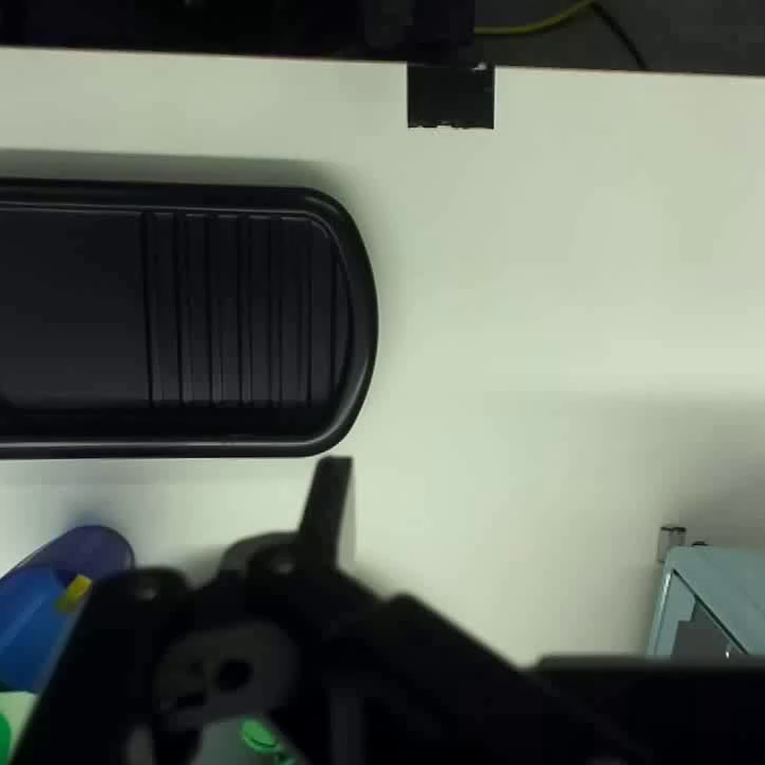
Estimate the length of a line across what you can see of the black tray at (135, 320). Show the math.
Physical span ≈ 15.4 cm
Edge pixels: (134, 183), (134, 455)
Apparent span = 455 - 183 = 272 px
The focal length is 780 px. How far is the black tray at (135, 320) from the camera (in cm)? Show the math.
Distance = focal length · physical span / apparent span = 780 · 15.4 / 272 = 44.2 cm
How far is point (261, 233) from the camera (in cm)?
45.4
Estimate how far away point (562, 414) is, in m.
0.506
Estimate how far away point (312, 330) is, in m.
0.474
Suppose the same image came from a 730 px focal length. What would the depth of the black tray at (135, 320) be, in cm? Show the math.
Distance = focal length · physical span / apparent span = 730 · 15.4 / 272 = 41.3 cm
